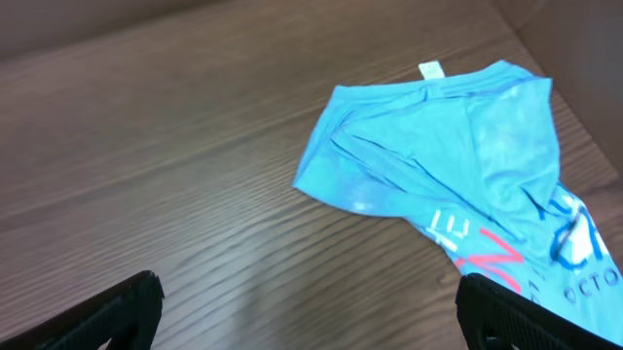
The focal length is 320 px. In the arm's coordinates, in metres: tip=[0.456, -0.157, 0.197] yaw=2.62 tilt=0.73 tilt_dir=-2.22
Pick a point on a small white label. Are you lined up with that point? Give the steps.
Small white label: at (431, 69)
Where the gripper would land if lowered straight down: (282, 276)
Offset right in the picture ~ 0.164 m
Offset up in the picture ~ 0.229 m
Picture right, in the arm's axes = (cos(yaw), sin(yaw)) = (cos(2.62), sin(2.62)) = (-0.867, 0.498)
Picture up, in the arm's axes = (-sin(yaw), cos(yaw)) = (-0.498, -0.867)
Move = offset right * picture right + offset up * picture up = 0.164 * (-0.867, 0.498) + 0.229 * (-0.498, -0.867) = (-0.256, -0.117) m
Goal = tip + move = (0.456, -0.157) + (-0.256, -0.117) = (0.200, -0.274) m
Length of the move = sqrt((-0.256)**2 + (-0.117)**2) = 0.281 m
Lined up (within 0.02 m)? 0.281 >= 0.02, so no
